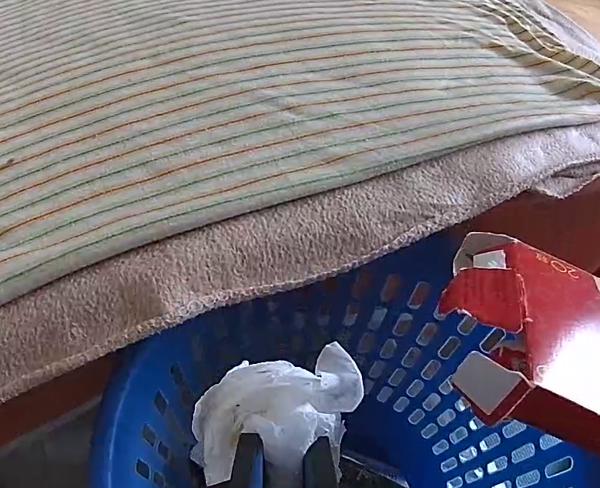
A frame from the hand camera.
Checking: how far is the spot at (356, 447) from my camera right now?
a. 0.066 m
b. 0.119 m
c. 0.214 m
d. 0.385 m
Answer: d.
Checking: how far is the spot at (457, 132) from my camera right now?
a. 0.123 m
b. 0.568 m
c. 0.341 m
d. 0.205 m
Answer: d.
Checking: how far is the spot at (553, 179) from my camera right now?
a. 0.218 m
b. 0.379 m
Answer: a.
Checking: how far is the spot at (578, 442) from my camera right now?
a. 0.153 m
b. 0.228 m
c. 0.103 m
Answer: c.
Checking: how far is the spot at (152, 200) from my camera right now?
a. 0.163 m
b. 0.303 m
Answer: a.
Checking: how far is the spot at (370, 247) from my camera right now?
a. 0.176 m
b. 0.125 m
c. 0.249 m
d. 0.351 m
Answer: a.
